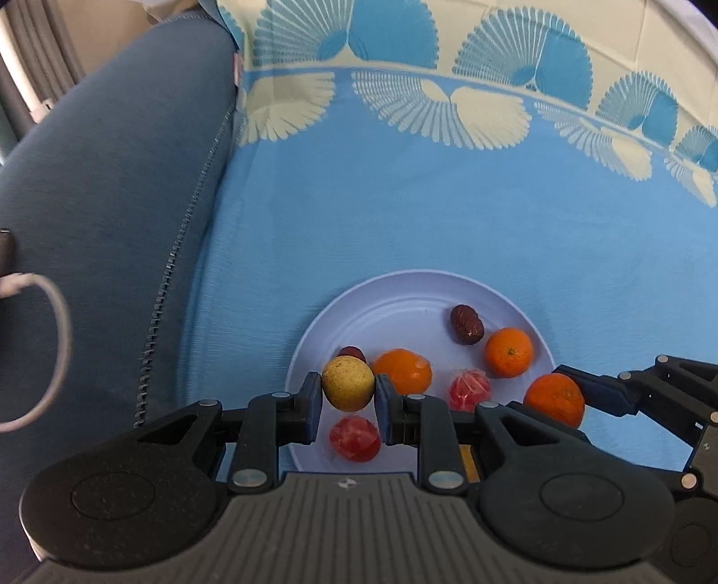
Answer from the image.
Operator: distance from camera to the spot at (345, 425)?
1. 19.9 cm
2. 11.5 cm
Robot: 1
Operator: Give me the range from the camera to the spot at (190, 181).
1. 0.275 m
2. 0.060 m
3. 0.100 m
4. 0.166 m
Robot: 1
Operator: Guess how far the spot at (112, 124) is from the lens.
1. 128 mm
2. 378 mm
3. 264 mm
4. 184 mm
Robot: 4
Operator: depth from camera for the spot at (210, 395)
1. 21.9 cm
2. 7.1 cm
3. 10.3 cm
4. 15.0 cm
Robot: 1
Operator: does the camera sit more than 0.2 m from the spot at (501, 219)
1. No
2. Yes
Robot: 2
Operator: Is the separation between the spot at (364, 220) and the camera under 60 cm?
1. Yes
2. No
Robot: 1
